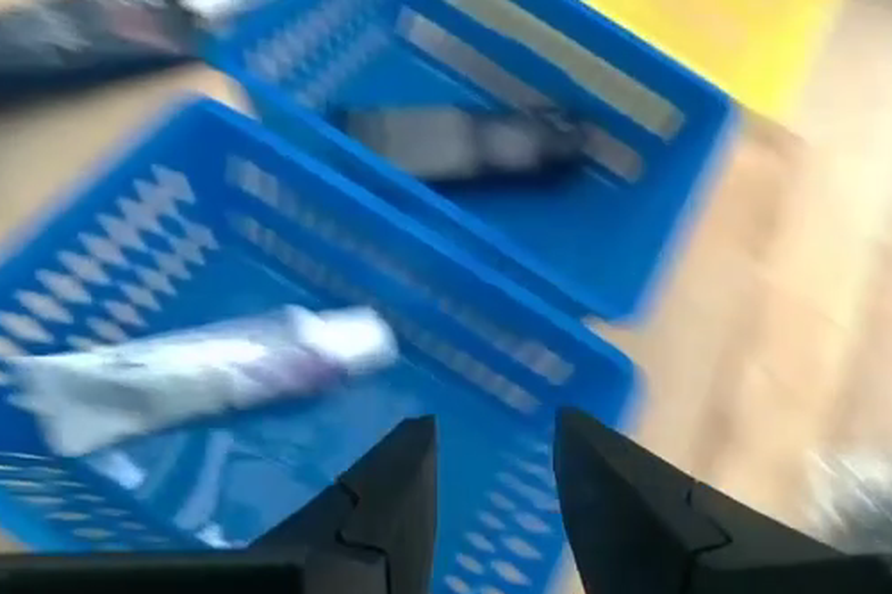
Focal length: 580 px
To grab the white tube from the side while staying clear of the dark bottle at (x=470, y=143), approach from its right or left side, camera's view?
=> left
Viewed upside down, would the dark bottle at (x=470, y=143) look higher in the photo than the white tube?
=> no
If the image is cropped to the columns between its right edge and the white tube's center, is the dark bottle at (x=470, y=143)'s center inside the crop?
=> yes
